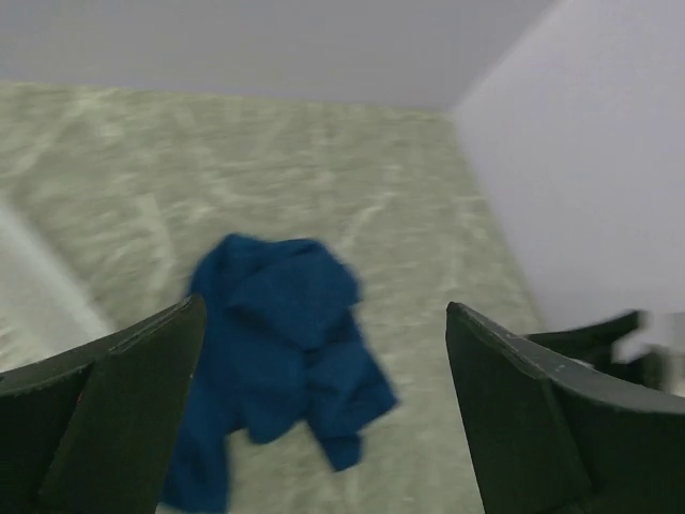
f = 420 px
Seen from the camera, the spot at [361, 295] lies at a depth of 24.4 inches.
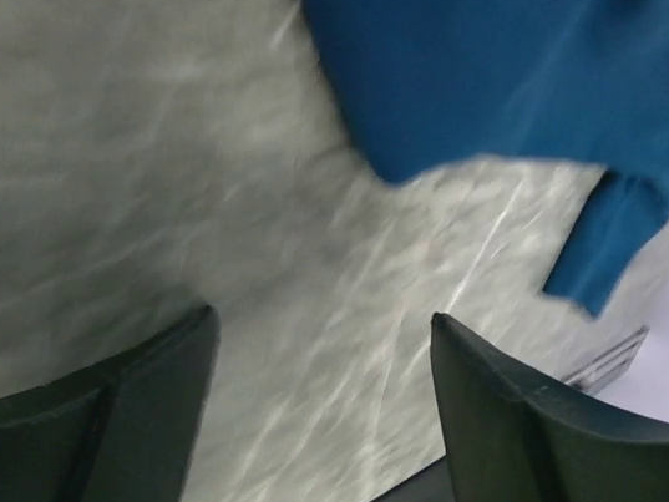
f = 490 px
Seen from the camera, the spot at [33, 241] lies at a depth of 4.3 inches.
